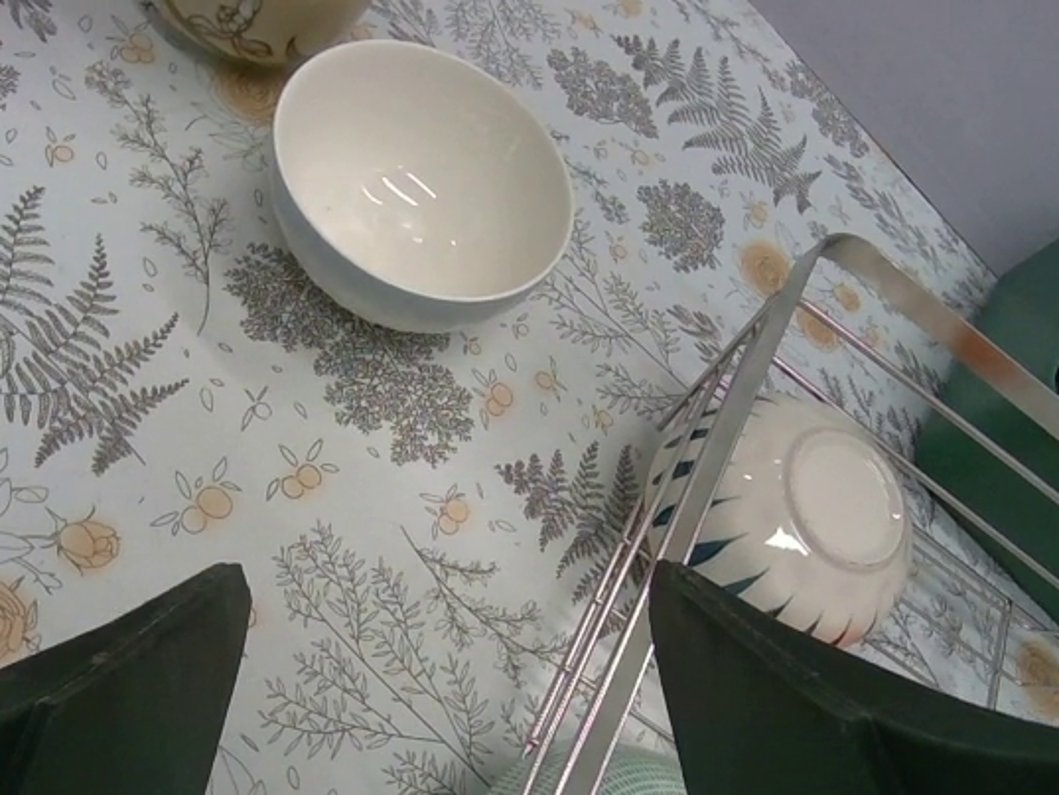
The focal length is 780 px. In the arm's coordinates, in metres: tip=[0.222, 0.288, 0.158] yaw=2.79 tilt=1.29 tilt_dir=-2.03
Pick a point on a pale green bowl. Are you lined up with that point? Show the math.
Pale green bowl: at (639, 778)
Going straight down, the gripper lands at: (313, 685)
Error right in the image ≈ 0.092 m
Error up in the image ≈ -0.031 m
Image right, in the arm's axes = (cos(yaw), sin(yaw)) = (cos(2.79), sin(2.79)) = (-0.939, 0.344)
Image up, in the arm's axes = (-sin(yaw), cos(yaw)) = (-0.344, -0.939)
Move = error right × image right + error up × image up = 0.092 × (-0.939, 0.344) + (-0.031) × (-0.344, -0.939) = (-0.076, 0.061) m
Goal = tip + move = (0.222, 0.288) + (-0.076, 0.061) = (0.146, 0.349) m
Distance to move = √((-0.076)² + 0.061²) = 0.097 m
Lined up (within 0.02 m)? 0.097 ≥ 0.02, so no
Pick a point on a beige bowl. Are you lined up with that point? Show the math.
Beige bowl: at (245, 30)
Going straight down, the gripper lands at: (313, 685)
Error right in the image ≈ -0.055 m
Error up in the image ≈ 0.245 m
Image right, in the arm's axes = (cos(yaw), sin(yaw)) = (cos(2.79), sin(2.79)) = (-0.939, 0.344)
Image up, in the arm's axes = (-sin(yaw), cos(yaw)) = (-0.344, -0.939)
Move = error right × image right + error up × image up = -0.055 × (-0.939, 0.344) + 0.245 × (-0.344, -0.939) = (-0.033, -0.249) m
Goal = tip + move = (0.222, 0.288) + (-0.033, -0.249) = (0.189, 0.039) m
Distance to move = √((-0.033)² + (-0.249)²) = 0.251 m
Lined up (within 0.02 m)? 0.251 ≥ 0.02, so no
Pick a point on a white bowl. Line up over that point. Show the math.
White bowl: at (421, 186)
Going straight down, the gripper lands at: (313, 685)
Error right in the image ≈ 0.027 m
Error up in the image ≈ 0.211 m
Image right, in the arm's axes = (cos(yaw), sin(yaw)) = (cos(2.79), sin(2.79)) = (-0.939, 0.344)
Image up, in the arm's axes = (-sin(yaw), cos(yaw)) = (-0.344, -0.939)
Move = error right × image right + error up × image up = 0.027 × (-0.939, 0.344) + 0.211 × (-0.344, -0.939) = (-0.098, -0.189) m
Goal = tip + move = (0.222, 0.288) + (-0.098, -0.189) = (0.124, 0.099) m
Distance to move = √((-0.098)² + (-0.189)²) = 0.213 m
Lined up before the move (within 0.02 m)? 0.213 ≥ 0.02, so no
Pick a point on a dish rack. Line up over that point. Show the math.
Dish rack: at (902, 294)
Going straight down, the gripper lands at: (313, 685)
Error right in the image ≈ 0.193 m
Error up in the image ≈ 0.139 m
Image right, in the arm's axes = (cos(yaw), sin(yaw)) = (cos(2.79), sin(2.79)) = (-0.939, 0.344)
Image up, in the arm's axes = (-sin(yaw), cos(yaw)) = (-0.344, -0.939)
Move = error right × image right + error up × image up = 0.193 × (-0.939, 0.344) + 0.139 × (-0.344, -0.939) = (-0.229, -0.064) m
Goal = tip + move = (0.222, 0.288) + (-0.229, -0.064) = (-0.007, 0.224) m
Distance to move = √((-0.229)² + (-0.064)²) = 0.238 m
Lined up before the move (within 0.02 m)? 0.238 ≥ 0.02, so no
